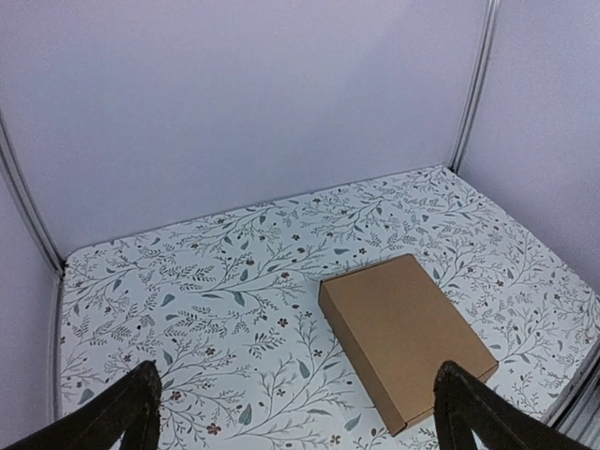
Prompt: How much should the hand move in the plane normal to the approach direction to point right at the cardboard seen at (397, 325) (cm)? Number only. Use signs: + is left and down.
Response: (-14.6, 23.8)

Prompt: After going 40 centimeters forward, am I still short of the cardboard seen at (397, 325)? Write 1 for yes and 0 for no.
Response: 0

